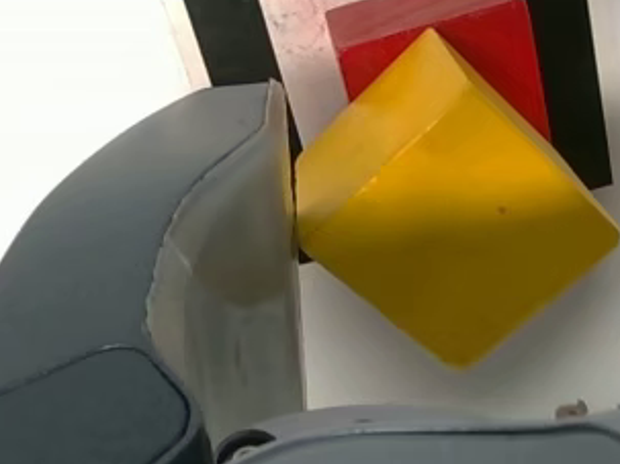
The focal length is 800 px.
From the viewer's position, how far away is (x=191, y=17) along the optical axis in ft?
0.65

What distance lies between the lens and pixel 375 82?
16.1 centimetres

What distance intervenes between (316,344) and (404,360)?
28mm

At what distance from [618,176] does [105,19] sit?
0.14 metres

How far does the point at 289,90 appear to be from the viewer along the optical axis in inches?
8.14

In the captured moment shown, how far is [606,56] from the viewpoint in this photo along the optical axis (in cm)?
20.6

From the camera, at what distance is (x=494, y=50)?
16.2cm

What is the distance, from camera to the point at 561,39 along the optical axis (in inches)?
8.02

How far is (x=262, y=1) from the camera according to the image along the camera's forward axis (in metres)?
0.20

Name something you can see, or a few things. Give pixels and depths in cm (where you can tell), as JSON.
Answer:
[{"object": "yellow cube", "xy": [457, 199]}, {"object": "red cube", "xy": [471, 37], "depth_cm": 16.1}]

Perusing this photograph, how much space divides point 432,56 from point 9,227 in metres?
0.14

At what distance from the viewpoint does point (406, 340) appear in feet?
0.80

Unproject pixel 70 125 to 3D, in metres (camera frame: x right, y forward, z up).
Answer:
(-0.064, 0.208, 0.028)

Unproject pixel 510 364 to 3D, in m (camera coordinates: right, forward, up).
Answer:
(0.061, 0.250, -0.040)
